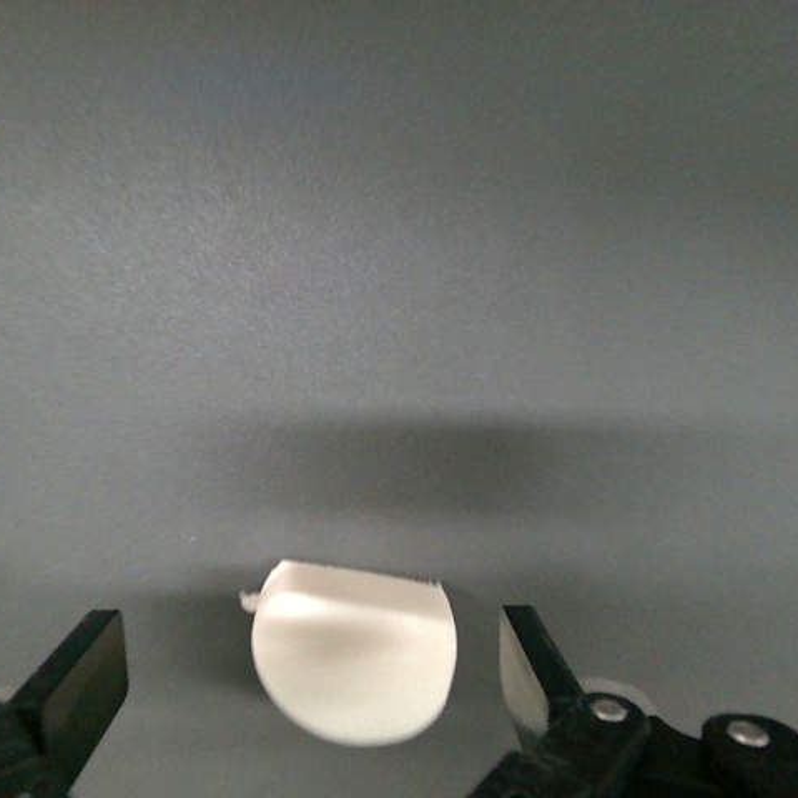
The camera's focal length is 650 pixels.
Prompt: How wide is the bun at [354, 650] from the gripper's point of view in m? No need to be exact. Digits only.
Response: 0.06

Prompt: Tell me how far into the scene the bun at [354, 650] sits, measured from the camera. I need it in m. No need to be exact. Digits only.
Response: 0.19

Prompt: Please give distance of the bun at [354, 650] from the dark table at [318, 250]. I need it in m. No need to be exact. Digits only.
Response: 0.12

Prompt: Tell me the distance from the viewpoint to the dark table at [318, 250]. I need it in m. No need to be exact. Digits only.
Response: 0.20

